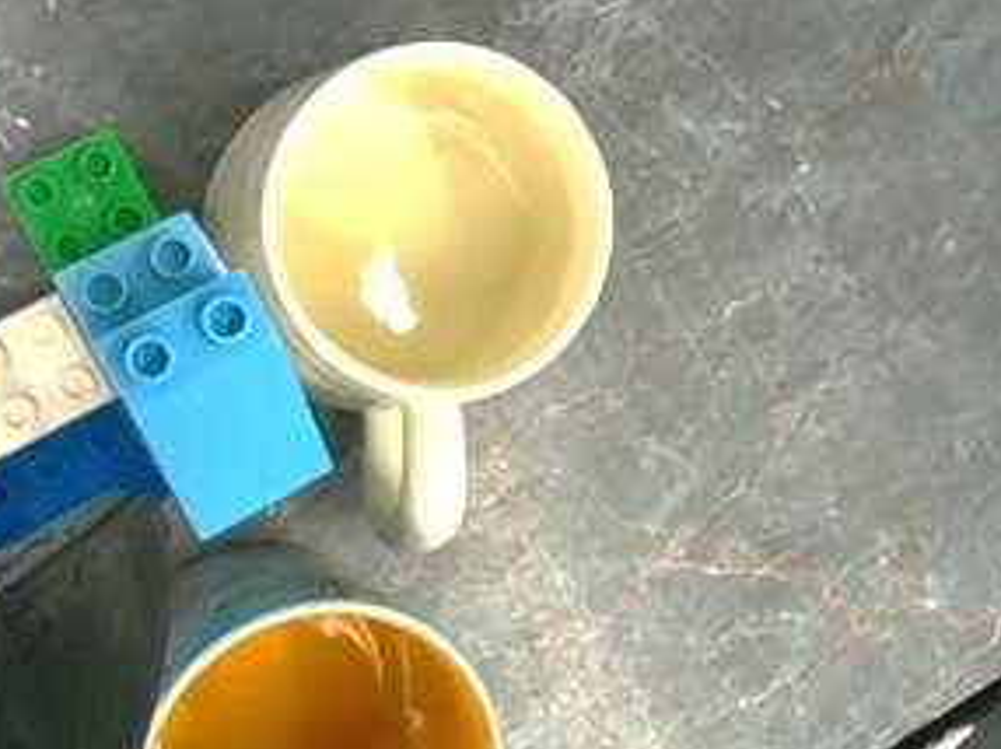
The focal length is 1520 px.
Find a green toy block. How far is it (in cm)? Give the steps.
Pixel: (75, 190)
Edges: (25, 226), (135, 172)
Apparent size = √((135 - 25)² + (226 - 172)²) = 123 px
Actual size ≈ 3.1 cm
Distance from the camera = focal length · actual size / apparent size = 1520 · 3.1 / 123 = 38.3 cm
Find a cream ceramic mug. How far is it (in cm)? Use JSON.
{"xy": [414, 204], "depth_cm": 45.7}
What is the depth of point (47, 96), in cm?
42.4
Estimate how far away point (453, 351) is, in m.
0.436
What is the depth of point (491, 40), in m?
0.470
